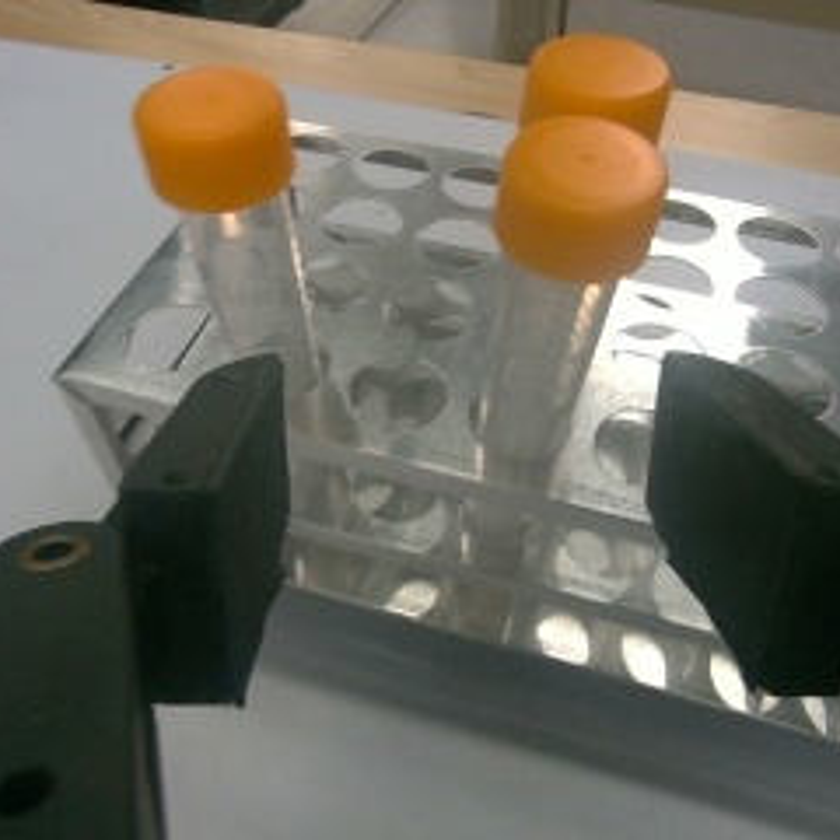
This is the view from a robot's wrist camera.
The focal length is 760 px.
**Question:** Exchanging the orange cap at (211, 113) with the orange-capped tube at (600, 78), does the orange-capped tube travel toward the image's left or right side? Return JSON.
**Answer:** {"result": "left"}

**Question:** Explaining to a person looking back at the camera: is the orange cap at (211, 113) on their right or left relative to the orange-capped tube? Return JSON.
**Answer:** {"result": "right"}

